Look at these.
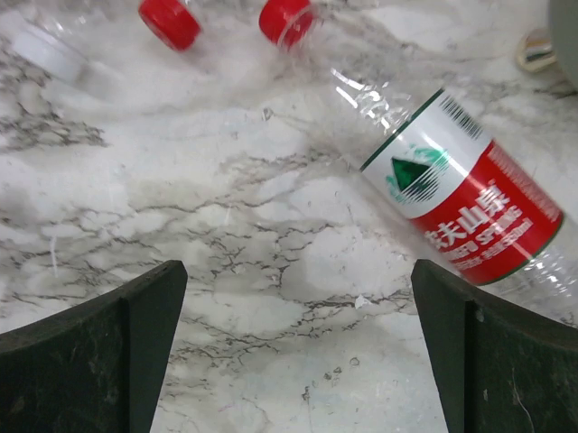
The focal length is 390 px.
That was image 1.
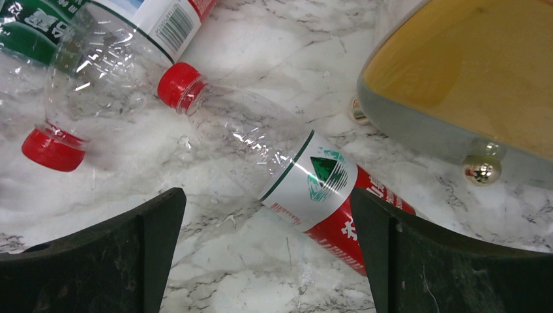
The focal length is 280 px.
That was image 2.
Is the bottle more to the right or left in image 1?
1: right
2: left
1: right
